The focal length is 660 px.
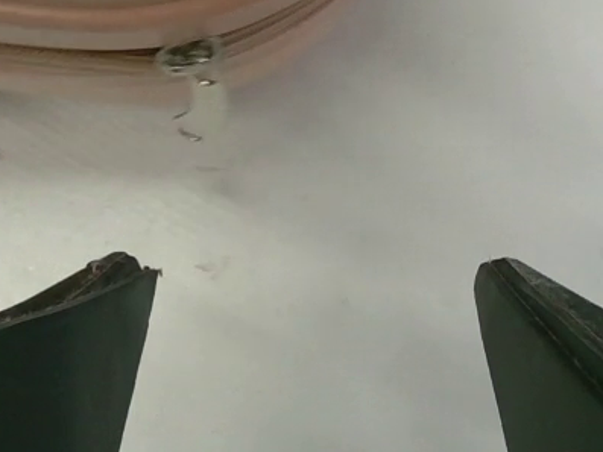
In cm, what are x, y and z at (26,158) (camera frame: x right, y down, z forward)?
(-10.5, -2.6, 25.4)

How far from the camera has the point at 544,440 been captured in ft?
0.361

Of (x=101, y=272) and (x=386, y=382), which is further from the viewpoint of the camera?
(x=386, y=382)

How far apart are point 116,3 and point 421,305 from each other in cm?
17.5

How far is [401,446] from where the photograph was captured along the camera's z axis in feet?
0.895

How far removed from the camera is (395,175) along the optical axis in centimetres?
27.4

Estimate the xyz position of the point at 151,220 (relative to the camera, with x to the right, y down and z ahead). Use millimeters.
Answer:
(-58, -2, 260)

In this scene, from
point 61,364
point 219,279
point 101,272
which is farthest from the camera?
point 219,279

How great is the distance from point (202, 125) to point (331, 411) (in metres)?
0.126

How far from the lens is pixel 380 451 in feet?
0.890

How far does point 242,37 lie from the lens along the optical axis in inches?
6.87

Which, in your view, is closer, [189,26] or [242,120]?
[189,26]

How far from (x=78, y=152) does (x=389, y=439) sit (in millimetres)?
169

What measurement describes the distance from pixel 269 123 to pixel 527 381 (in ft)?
0.566

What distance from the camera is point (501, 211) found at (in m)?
0.281

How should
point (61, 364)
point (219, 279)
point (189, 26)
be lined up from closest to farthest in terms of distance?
point (61, 364), point (189, 26), point (219, 279)

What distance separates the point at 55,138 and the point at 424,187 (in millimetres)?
149

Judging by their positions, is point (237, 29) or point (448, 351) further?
point (448, 351)

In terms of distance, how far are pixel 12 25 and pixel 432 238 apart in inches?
7.13

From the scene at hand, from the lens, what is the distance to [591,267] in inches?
11.28

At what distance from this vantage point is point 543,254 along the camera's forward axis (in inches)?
11.16

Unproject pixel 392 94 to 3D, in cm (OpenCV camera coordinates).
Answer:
(3.9, -5.5, 27.5)

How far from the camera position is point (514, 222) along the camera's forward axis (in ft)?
0.924
